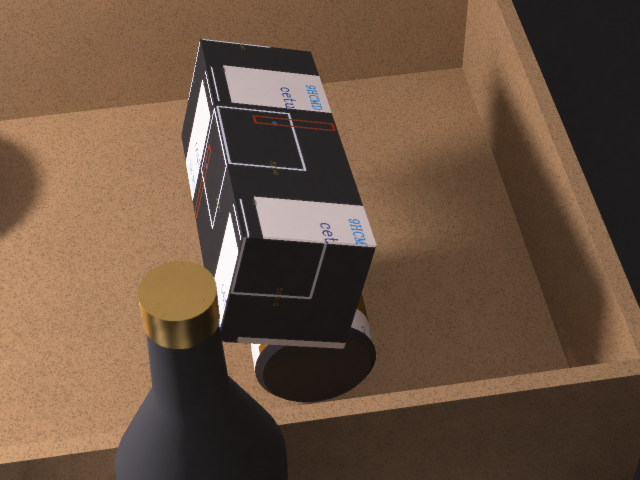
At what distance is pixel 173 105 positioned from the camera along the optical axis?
1.03m

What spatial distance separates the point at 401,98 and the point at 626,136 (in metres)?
0.17

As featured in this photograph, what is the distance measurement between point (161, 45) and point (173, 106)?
55 millimetres

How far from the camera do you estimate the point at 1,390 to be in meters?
0.85

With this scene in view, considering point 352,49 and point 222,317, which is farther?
point 352,49

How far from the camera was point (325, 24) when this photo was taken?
100.0 centimetres

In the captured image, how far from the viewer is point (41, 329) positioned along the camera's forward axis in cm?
88.2

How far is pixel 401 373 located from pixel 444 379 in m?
0.03

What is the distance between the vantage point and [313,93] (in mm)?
822

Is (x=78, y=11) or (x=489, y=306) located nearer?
(x=489, y=306)

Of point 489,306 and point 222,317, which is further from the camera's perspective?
point 489,306

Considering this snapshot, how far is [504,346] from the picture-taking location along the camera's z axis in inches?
34.16

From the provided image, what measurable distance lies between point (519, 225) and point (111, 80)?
1.057 feet

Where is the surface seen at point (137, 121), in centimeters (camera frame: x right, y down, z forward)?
(-13.8, -8.9, 101.6)

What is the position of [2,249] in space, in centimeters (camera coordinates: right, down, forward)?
(-21.9, 0.7, 93.0)

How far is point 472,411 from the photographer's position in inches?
27.84

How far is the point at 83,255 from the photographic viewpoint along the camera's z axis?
0.93m

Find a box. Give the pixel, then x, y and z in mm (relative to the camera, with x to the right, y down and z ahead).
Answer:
(274, 197), at (-24, -23, 721)
